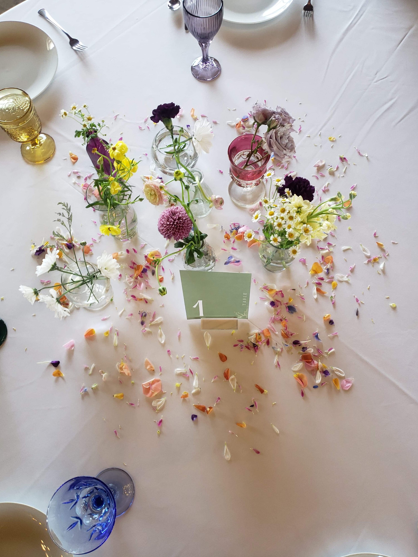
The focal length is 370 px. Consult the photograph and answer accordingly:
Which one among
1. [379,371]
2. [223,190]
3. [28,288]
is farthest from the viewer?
[223,190]

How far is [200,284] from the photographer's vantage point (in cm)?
94

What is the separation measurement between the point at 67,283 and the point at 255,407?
1.78ft

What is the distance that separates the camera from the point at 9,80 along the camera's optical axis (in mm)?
1239

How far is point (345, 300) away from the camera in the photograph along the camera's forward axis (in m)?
1.02

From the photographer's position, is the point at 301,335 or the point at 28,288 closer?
the point at 28,288

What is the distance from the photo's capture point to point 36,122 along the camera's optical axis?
1.14 m

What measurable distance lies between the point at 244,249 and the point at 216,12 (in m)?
0.69

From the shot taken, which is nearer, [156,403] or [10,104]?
[156,403]

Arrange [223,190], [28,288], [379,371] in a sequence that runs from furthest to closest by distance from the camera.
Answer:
1. [223,190]
2. [379,371]
3. [28,288]

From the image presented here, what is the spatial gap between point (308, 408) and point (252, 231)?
466mm

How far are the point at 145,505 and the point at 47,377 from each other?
1.33 feet

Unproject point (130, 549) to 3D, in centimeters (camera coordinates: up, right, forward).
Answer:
(-63, -18, 86)

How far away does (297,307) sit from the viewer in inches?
40.2

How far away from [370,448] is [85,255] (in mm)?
908

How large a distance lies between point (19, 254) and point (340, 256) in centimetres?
93

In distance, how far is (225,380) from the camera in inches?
37.9

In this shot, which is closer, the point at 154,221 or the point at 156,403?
the point at 156,403

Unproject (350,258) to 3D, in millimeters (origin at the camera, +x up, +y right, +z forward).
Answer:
(55, 399, 1053)

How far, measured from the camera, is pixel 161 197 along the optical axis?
33.7 inches

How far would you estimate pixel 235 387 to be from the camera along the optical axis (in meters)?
0.95

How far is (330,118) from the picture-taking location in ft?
3.91

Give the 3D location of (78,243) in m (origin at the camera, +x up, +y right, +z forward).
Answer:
(0.10, -0.38, 1.10)
